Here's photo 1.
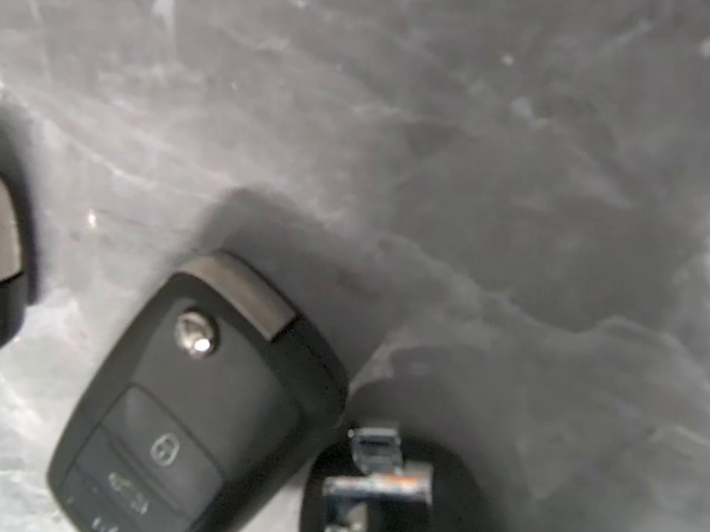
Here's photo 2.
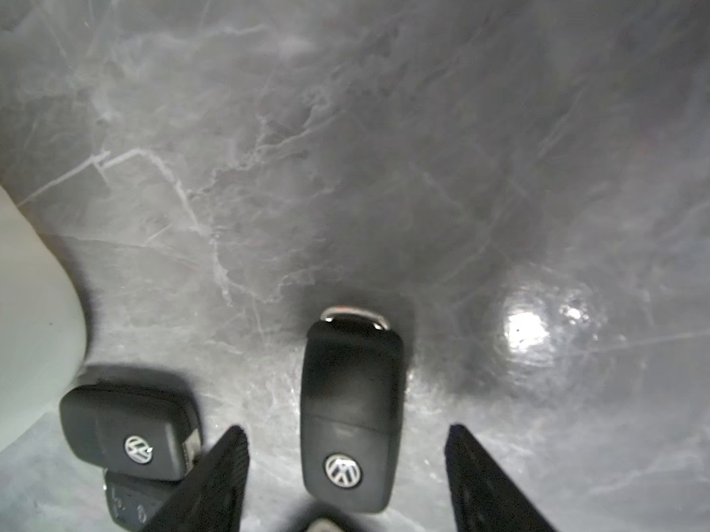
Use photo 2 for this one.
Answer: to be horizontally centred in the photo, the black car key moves right.
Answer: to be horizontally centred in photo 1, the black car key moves right.
